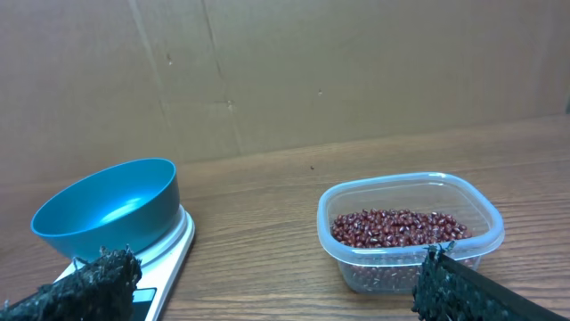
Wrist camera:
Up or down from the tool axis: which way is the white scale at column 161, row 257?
down
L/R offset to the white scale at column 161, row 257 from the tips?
left 0.148 m
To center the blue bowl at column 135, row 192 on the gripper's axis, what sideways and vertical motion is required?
left 0.224 m and down 0.154 m
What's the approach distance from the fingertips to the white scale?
roughly 0.196 m
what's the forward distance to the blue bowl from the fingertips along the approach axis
roughly 0.301 m
